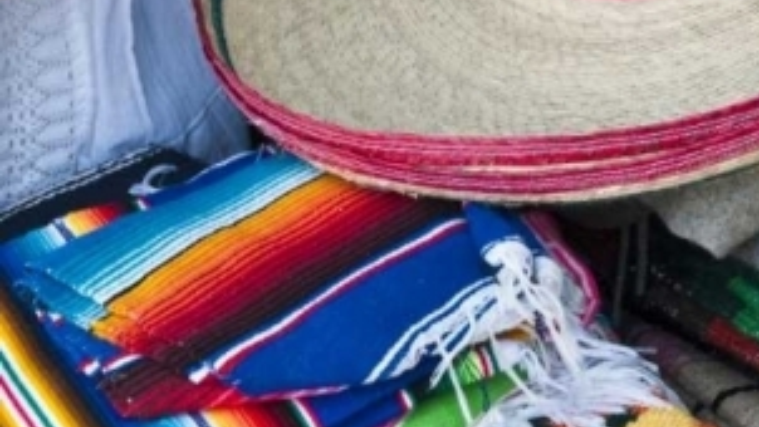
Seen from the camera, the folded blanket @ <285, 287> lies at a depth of 5.6 ft.
